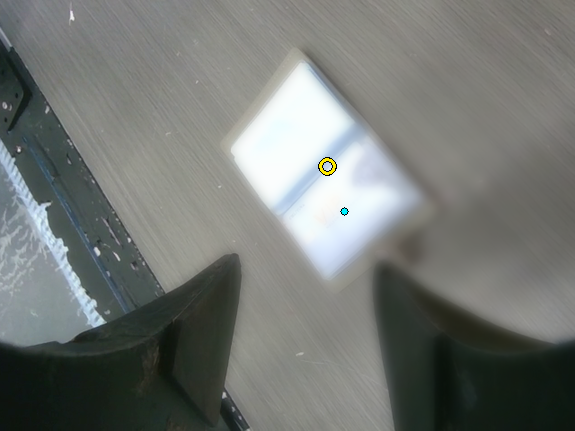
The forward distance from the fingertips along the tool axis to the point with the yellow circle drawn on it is 0.128 metres.
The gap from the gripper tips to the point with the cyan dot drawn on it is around 0.133 metres.
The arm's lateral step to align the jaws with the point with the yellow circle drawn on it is 0.014 metres right.
